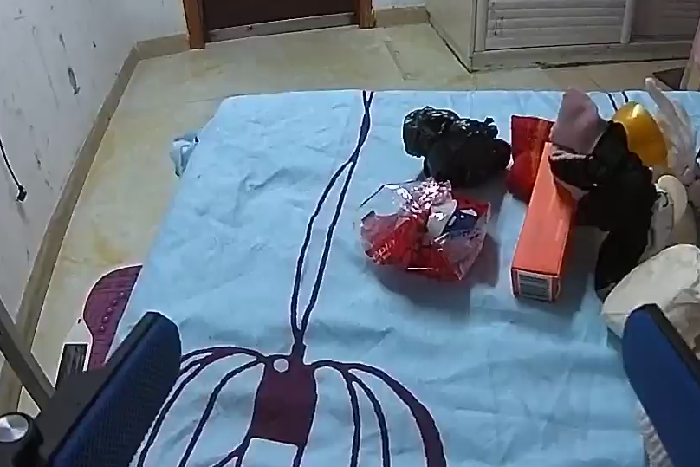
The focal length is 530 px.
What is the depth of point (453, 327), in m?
0.242
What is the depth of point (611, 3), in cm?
209.4
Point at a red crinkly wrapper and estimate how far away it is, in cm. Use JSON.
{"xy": [427, 237], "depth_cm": 26.0}
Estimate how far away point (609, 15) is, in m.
2.127
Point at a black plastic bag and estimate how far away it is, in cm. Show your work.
Pixel: (453, 144)
Edges: (402, 139), (509, 160)
Apparent size = √((509 - 402)² + (160 - 139)²) = 109 px
Actual size ≈ 6.8 cm
Distance from the camera = focal length × actual size / apparent size = 530 × 6.8 / 109 = 33.1 cm
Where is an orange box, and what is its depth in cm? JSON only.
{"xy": [544, 230], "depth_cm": 25.8}
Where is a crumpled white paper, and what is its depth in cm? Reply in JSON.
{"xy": [664, 285], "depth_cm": 20.7}
